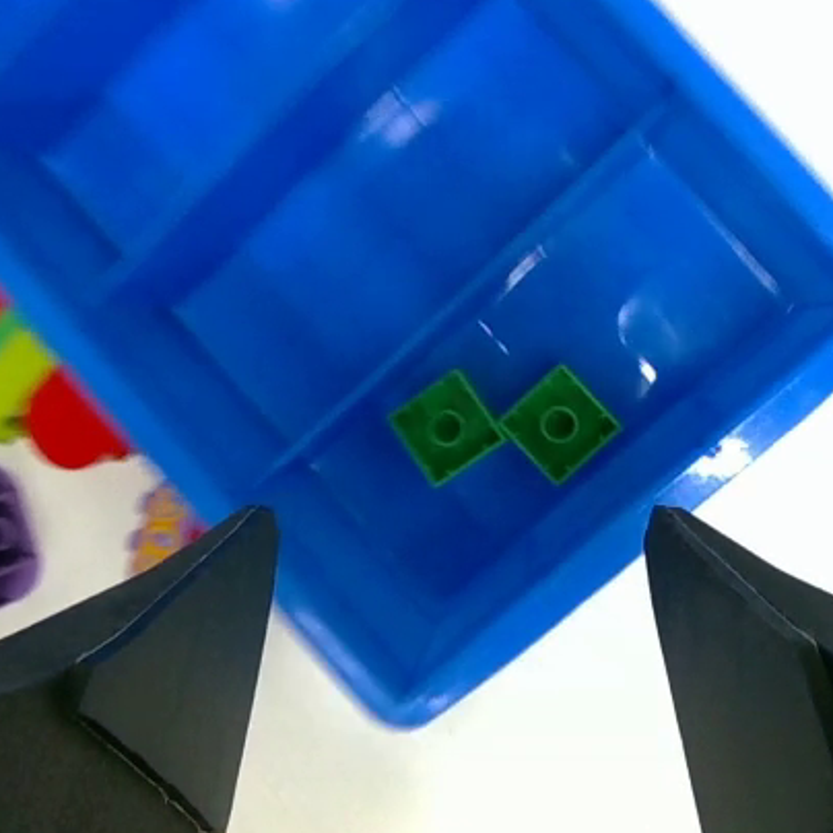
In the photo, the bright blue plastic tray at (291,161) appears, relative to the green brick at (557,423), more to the left.
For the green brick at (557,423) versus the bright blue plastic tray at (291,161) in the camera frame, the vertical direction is down.
